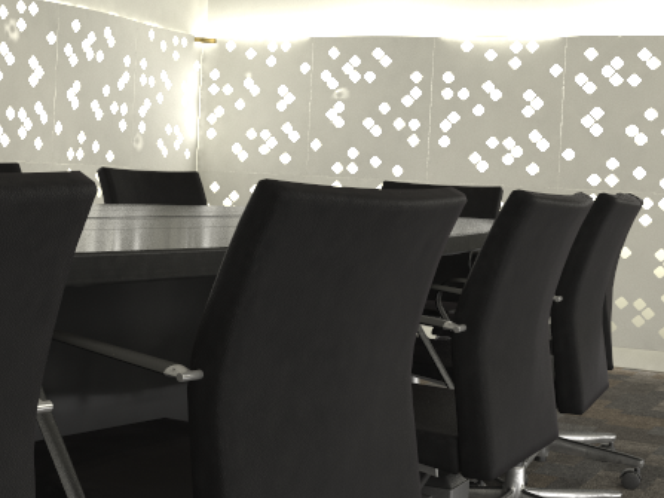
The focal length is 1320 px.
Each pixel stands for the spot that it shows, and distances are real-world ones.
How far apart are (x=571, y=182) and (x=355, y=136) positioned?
1023 millimetres

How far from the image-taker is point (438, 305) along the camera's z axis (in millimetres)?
2718

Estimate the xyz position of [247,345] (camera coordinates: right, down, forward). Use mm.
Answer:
(-92, 105, 1429)

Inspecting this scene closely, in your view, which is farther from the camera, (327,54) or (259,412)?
(327,54)

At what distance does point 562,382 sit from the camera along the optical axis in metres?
2.67

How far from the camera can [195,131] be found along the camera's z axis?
6.38 meters

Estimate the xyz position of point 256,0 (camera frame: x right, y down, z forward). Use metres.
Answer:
(-0.37, -1.22, 6.42)

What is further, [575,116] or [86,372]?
[575,116]

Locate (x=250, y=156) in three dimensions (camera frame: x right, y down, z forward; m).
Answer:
(-0.39, -0.44, 6.28)

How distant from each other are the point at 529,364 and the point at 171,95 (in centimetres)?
421

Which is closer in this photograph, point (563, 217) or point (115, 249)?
point (115, 249)

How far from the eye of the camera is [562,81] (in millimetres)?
5682

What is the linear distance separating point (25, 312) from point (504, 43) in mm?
4911

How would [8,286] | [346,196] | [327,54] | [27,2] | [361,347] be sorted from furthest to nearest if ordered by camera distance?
[327,54] → [27,2] → [361,347] → [346,196] → [8,286]

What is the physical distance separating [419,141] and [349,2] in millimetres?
796

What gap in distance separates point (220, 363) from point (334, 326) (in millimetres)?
167

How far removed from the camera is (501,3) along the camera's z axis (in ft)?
19.4

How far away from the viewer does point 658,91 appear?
5.52m

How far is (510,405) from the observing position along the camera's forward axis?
211cm

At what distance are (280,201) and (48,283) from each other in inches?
13.3

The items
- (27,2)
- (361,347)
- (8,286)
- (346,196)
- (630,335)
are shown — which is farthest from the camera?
(630,335)

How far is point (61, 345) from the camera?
198 cm

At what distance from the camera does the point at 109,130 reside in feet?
18.7
